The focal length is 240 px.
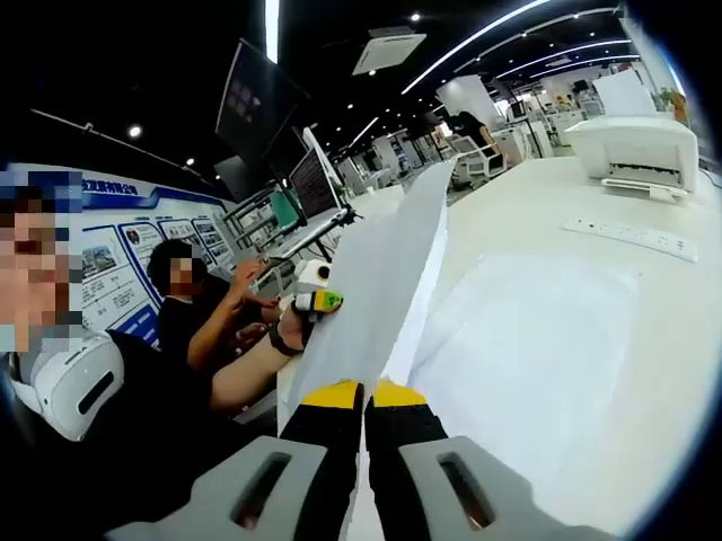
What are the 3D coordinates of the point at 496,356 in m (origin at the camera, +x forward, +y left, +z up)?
(0.211, -0.143, -0.088)

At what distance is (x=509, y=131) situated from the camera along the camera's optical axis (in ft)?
7.73

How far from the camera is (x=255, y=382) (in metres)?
0.39

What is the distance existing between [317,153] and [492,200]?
55.7cm

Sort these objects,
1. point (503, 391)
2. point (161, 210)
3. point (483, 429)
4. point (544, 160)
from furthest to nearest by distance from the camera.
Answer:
point (161, 210), point (544, 160), point (503, 391), point (483, 429)

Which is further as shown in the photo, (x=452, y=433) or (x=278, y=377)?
(x=278, y=377)

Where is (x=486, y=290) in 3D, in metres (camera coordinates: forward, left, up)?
(0.310, -0.180, -0.024)

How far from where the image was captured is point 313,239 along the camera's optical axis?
0.71 meters

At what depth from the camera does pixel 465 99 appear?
420.0 cm

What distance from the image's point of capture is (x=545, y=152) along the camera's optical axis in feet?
8.32

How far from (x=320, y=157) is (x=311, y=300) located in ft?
1.86

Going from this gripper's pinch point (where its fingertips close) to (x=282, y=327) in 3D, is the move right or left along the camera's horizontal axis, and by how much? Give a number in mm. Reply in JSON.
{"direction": "left", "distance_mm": 149}

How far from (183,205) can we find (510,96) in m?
5.05

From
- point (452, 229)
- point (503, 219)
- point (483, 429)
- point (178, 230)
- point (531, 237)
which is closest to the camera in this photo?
point (483, 429)

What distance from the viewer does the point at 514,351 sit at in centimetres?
20.3

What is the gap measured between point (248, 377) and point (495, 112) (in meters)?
6.61

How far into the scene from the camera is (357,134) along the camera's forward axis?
4.65 meters

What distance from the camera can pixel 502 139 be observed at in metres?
2.47

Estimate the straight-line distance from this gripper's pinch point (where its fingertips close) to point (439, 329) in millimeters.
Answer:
193

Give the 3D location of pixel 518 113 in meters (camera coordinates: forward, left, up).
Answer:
(2.100, -2.090, 2.146)

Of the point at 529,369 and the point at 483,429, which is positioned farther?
the point at 529,369

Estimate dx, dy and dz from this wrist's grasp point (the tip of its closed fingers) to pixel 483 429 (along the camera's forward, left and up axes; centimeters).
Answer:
(2.5, -9.4, -8.0)

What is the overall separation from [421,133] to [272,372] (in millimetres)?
5107

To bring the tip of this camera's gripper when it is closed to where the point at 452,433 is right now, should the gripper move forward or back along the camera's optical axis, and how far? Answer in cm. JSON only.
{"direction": "forward", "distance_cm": 3.8}

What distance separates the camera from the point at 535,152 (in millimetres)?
2467

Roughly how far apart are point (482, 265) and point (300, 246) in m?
0.51

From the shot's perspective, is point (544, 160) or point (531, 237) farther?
point (544, 160)
